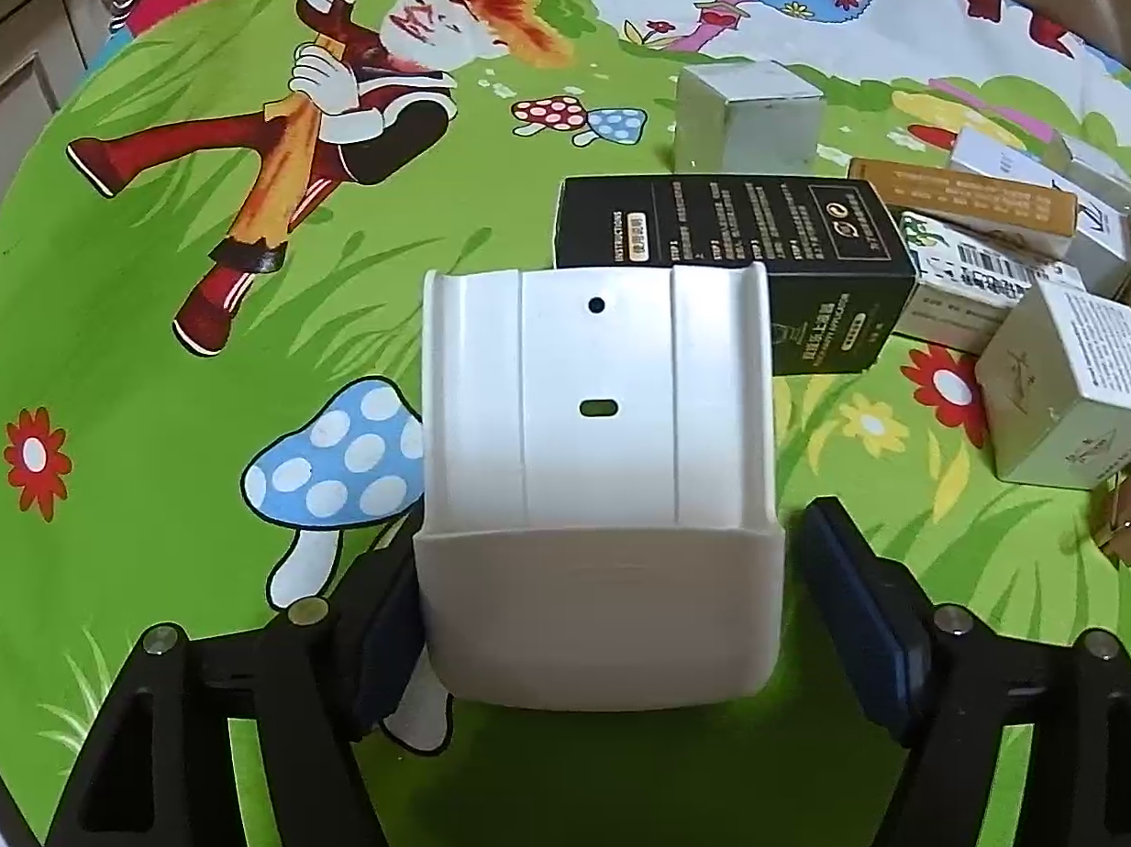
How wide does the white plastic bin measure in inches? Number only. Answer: 2.3
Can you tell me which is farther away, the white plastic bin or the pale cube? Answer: pale cube
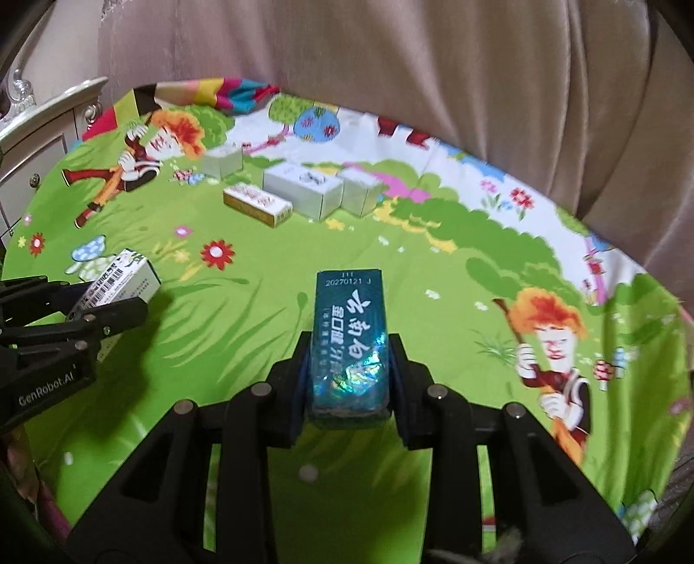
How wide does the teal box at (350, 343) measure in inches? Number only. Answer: 1.1
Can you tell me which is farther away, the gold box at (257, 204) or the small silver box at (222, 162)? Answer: small silver box
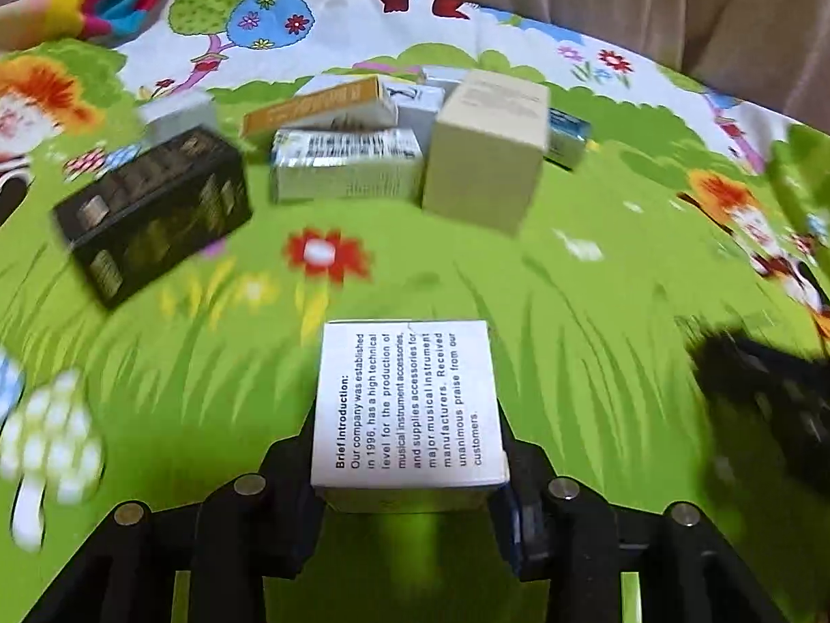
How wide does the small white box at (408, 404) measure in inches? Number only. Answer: 1.6
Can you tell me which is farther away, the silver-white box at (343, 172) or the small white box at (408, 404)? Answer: silver-white box
